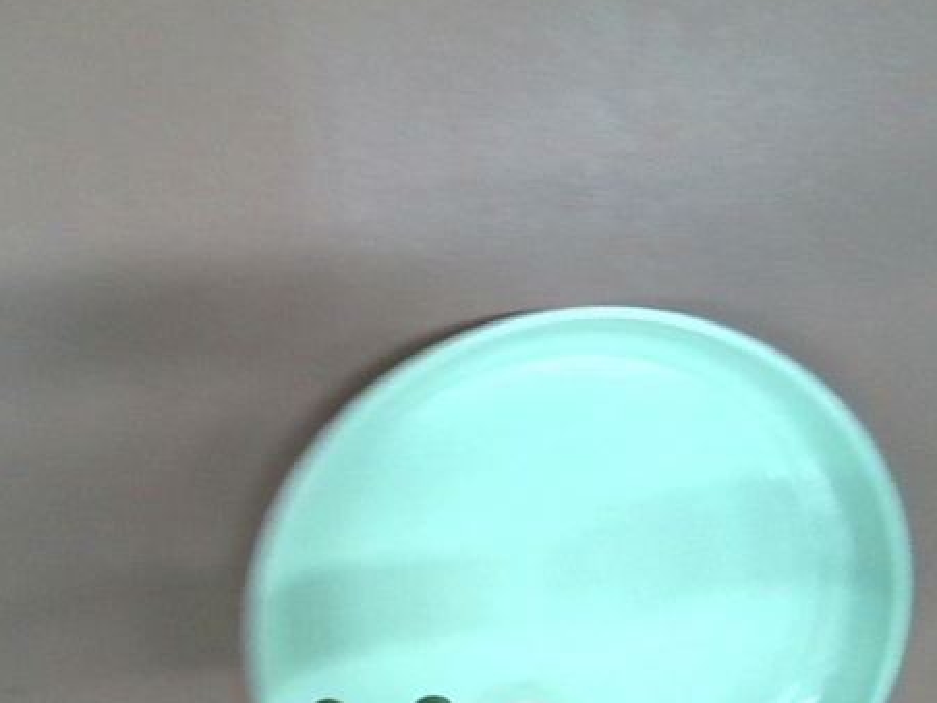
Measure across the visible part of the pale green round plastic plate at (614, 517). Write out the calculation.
Real size ≈ 19.1 cm
Edges: (308, 451), (896, 667)
Size in pixels = √((896 - 308)² + (667 - 451)²) = 626 px
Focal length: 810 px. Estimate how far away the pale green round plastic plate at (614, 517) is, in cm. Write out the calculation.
Depth = focal length × real size / size in pixels = 810 × 19.1 / 626 = 24.7 cm
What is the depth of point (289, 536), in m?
0.231
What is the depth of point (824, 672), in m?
0.260
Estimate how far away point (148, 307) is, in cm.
23.3
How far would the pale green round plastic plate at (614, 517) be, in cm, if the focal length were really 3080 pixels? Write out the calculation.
Depth = focal length × real size / size in pixels = 3080 × 19.1 / 626 = 94.0 cm
